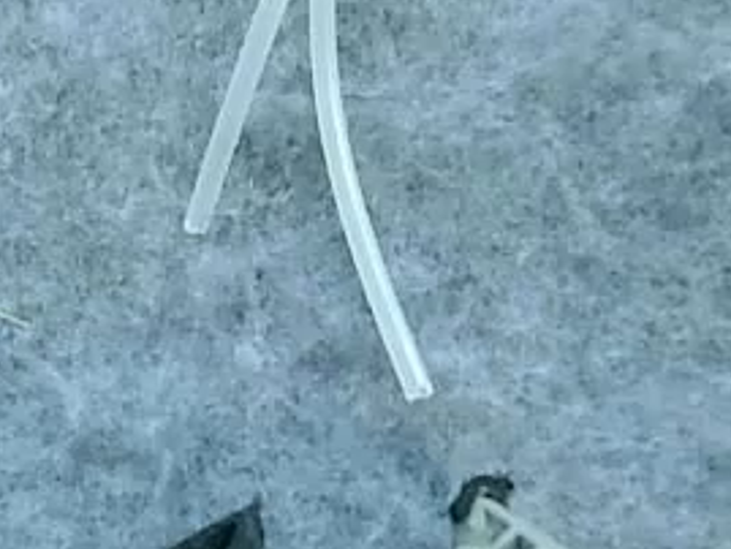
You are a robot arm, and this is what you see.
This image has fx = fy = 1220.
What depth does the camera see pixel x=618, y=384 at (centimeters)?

approximately 13.5 cm

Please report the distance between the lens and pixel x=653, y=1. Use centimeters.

approximately 14.1 cm

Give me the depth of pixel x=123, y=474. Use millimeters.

approximately 140 mm

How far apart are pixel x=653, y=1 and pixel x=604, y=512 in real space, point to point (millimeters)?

approximately 57 mm

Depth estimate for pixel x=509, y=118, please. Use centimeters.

approximately 14.1 cm

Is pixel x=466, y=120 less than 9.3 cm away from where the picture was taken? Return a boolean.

false

